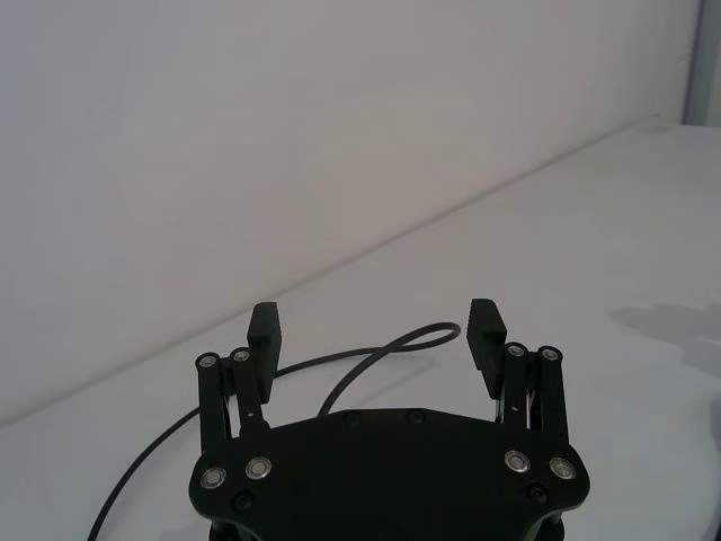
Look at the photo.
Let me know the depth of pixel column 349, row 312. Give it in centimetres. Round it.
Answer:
approximately 45 centimetres
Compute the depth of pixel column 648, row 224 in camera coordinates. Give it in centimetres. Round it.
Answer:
approximately 46 centimetres
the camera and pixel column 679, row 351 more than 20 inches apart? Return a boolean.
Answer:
false
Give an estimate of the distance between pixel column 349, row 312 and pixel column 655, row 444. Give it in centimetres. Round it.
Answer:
approximately 28 centimetres
